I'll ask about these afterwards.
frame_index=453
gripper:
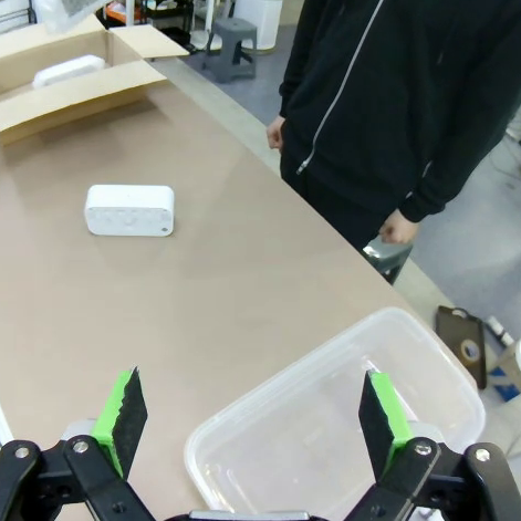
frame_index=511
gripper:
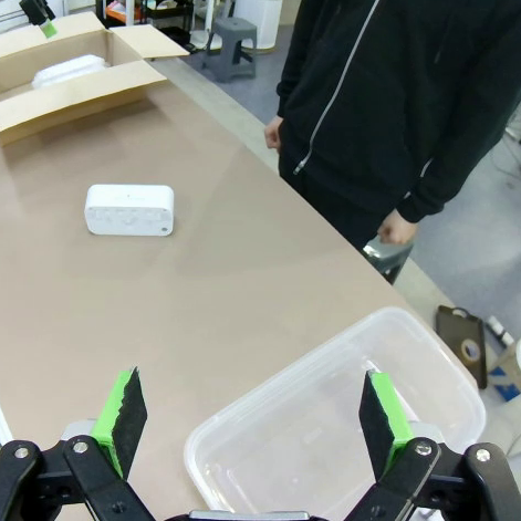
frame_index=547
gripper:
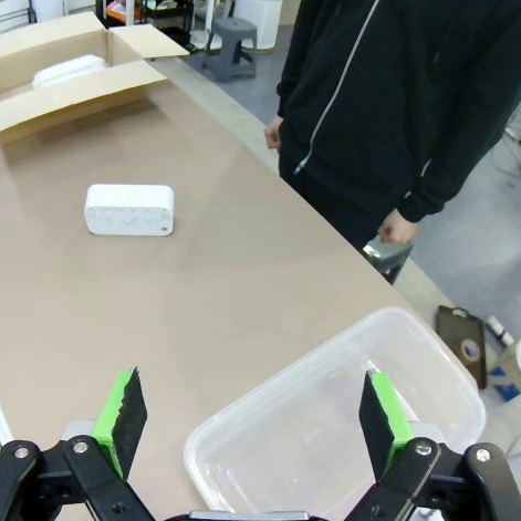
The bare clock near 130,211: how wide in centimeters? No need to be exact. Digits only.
8
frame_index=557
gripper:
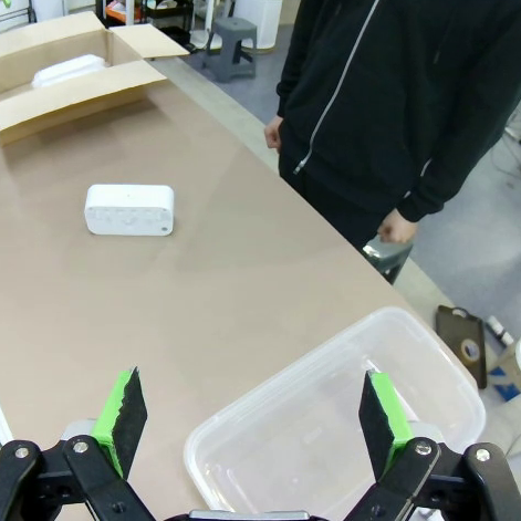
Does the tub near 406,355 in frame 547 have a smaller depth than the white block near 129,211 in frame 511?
Yep.
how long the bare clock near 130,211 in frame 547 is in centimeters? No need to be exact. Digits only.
14
